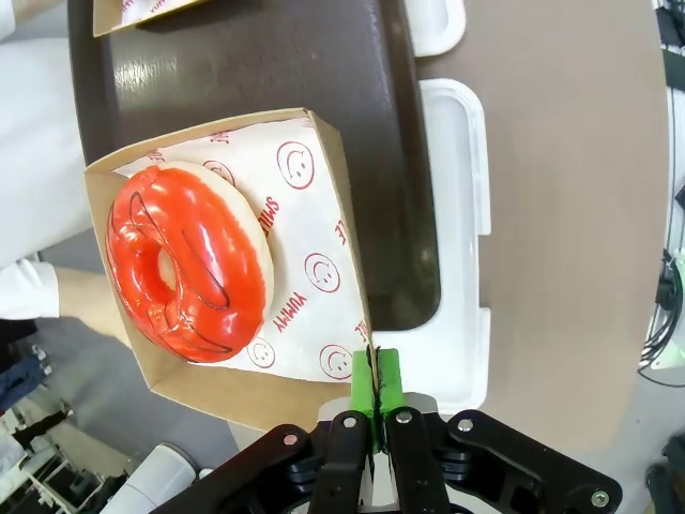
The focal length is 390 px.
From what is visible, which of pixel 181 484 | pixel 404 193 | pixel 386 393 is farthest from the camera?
pixel 181 484

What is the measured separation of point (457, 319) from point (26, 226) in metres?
0.621

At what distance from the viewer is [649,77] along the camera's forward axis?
316mm

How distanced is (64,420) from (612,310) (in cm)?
493.3

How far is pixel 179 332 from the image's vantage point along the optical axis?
5.87 inches

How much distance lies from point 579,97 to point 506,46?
0.103 m

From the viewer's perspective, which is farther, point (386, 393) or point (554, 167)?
point (554, 167)

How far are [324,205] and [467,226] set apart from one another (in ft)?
1.136

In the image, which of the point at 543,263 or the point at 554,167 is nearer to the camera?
the point at 554,167

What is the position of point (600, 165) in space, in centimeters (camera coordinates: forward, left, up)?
(37.9, -30.9, 11.4)

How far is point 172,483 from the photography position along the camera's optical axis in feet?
7.612

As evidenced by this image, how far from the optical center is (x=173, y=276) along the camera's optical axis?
0.158 m

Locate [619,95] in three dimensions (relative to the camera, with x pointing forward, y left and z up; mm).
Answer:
(341, -325, 194)

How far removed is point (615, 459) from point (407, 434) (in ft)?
6.668

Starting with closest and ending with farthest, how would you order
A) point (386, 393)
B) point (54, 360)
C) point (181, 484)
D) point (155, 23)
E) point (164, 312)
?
1. point (386, 393)
2. point (164, 312)
3. point (155, 23)
4. point (181, 484)
5. point (54, 360)

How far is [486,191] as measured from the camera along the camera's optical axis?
0.412 m

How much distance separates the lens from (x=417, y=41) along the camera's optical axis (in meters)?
0.375

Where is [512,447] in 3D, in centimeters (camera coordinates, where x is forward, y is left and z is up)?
(8.7, -4.5, -4.9)

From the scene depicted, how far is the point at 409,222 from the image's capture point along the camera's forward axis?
0.231 m

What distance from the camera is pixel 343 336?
0.168 metres

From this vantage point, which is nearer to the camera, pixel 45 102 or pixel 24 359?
pixel 45 102

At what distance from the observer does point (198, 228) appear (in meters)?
0.130

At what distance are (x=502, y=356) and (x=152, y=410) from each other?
8.914 feet
